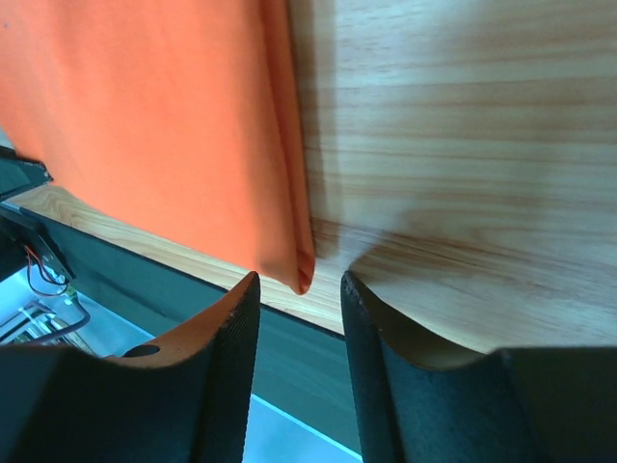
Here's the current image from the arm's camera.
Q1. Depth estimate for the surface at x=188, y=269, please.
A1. Around 23.4 cm.

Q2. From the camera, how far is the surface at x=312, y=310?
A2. Around 17.7 cm.

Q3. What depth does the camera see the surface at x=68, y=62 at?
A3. Around 16.0 cm.

